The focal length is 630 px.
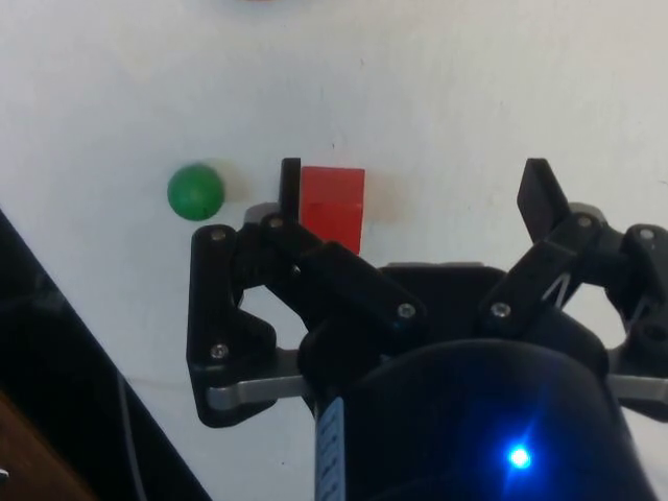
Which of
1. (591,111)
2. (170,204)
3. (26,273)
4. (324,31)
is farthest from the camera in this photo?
(26,273)

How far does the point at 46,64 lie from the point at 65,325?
326 mm

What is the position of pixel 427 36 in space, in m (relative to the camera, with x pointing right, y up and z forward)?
(0.061, 0.151, 0.427)

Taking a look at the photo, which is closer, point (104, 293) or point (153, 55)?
point (153, 55)

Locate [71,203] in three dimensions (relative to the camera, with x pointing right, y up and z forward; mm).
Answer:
(-222, 49, 537)

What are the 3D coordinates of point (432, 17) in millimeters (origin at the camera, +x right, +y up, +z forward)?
(63, 160, 419)

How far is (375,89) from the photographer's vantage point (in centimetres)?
45.4

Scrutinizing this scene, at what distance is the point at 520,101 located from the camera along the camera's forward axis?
0.454m

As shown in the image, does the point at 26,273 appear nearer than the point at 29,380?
Yes

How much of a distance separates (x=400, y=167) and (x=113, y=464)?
696 millimetres

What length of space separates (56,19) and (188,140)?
11.8cm

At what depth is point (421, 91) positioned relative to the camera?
45.3cm

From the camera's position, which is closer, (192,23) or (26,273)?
(192,23)

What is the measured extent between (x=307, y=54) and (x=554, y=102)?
0.178 meters

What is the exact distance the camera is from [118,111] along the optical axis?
18.78 inches

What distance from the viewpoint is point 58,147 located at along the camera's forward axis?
50.2 centimetres

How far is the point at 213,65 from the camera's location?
1.473ft

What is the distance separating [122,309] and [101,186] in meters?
0.146

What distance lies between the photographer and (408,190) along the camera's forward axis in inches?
20.05

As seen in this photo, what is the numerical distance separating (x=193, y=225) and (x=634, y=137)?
0.355m

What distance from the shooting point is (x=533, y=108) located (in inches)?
18.01

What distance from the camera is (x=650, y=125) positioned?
462 millimetres

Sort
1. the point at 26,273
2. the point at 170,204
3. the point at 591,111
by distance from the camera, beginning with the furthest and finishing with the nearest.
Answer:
the point at 26,273 > the point at 170,204 > the point at 591,111
